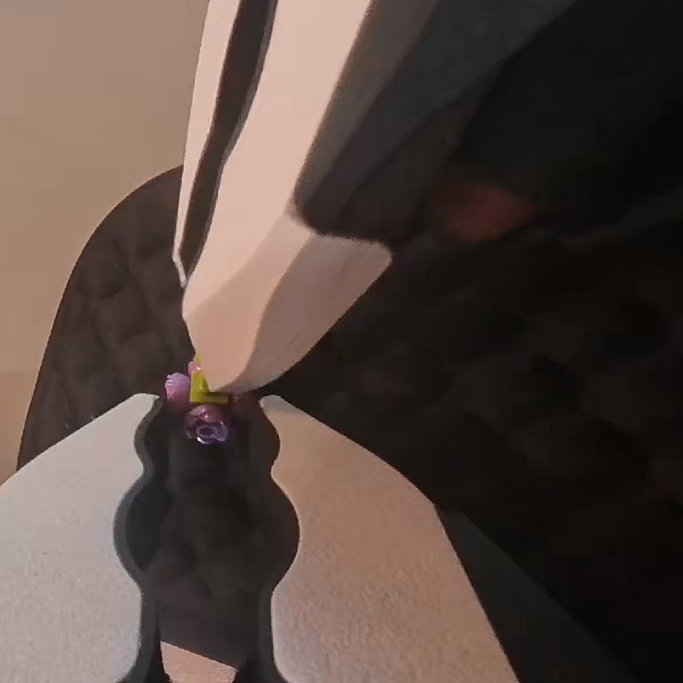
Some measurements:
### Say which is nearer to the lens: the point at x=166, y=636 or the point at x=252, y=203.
The point at x=252, y=203.

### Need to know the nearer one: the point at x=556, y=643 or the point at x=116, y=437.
The point at x=556, y=643.

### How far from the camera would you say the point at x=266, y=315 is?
~0.092 meters.

